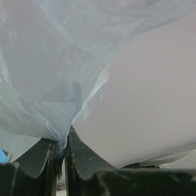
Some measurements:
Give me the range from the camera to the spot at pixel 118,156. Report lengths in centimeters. 79.3 cm
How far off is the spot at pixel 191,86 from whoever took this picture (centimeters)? 65.2 cm
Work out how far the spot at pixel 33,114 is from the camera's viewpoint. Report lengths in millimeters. 134 mm
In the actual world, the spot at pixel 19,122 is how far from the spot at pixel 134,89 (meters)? 0.528 m
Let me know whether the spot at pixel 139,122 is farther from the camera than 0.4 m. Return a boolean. True
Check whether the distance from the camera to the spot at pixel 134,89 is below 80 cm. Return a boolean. True
